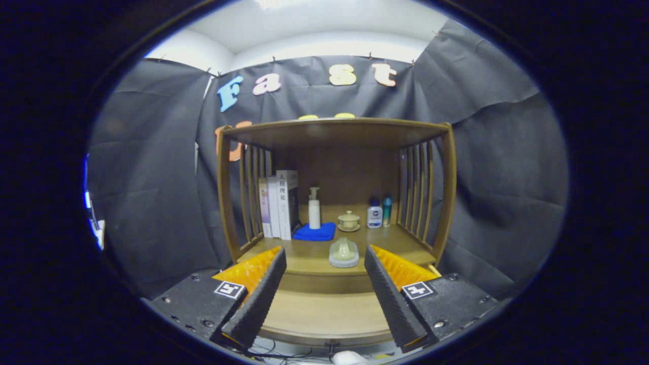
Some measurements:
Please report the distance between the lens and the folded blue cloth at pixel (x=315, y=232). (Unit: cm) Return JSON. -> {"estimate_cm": 56.3}
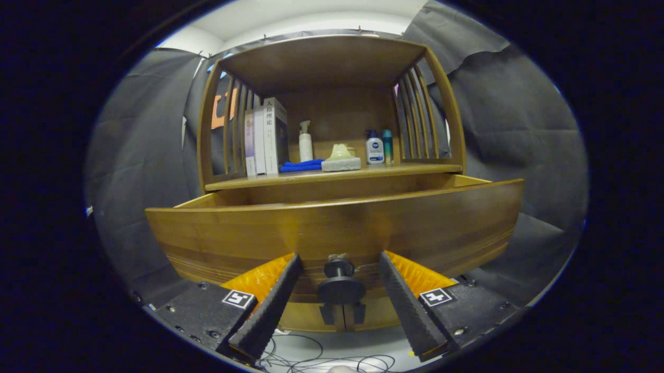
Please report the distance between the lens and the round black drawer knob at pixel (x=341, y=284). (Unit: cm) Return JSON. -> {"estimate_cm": 10.2}
